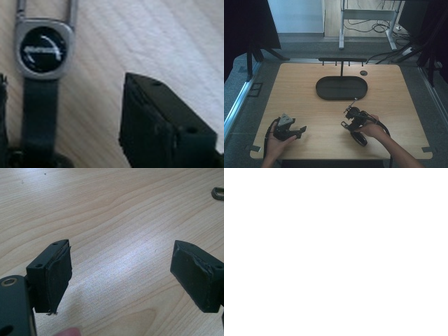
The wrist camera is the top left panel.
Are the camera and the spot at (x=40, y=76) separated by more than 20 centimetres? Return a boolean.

False

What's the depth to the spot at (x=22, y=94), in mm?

127 millimetres.

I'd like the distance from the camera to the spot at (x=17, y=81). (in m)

0.127 metres.

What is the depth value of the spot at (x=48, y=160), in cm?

10.0 centimetres.

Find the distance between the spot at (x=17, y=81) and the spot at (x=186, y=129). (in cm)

7.0 centimetres.

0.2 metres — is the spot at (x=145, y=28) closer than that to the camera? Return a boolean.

True

